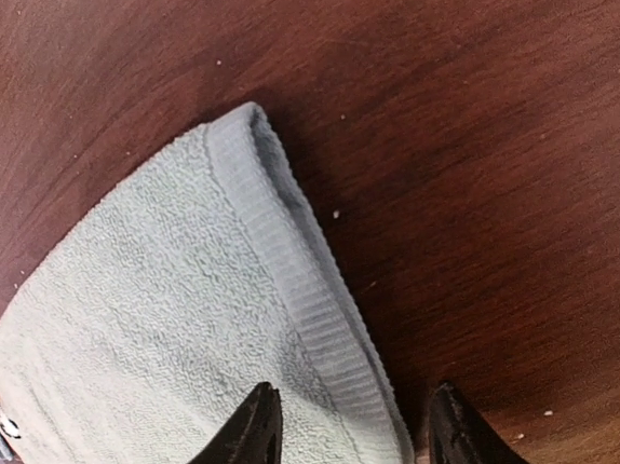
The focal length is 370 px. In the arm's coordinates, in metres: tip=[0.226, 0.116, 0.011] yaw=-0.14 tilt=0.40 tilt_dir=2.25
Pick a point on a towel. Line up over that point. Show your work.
Towel: pixel (194, 289)
Where the gripper would land: (353, 399)
Gap right in the image: about -0.048 m
Gap up in the image: about 0.028 m
Image right, in the arm's axes = (cos(yaw), sin(yaw)) = (cos(-0.14), sin(-0.14)) = (0.990, -0.140)
Image up, in the arm's axes = (-sin(yaw), cos(yaw)) = (0.140, 0.990)
Move = gap right * image right + gap up * image up = -0.048 * (0.990, -0.140) + 0.028 * (0.140, 0.990) = (-0.044, 0.034) m
New position = tip + move = (0.226, 0.116) + (-0.044, 0.034) = (0.182, 0.150) m
Length of the move = sqrt((-0.044)^2 + 0.034^2) = 0.056 m
Already lined up (within 0.02 m)? 0.056 >= 0.02, so no
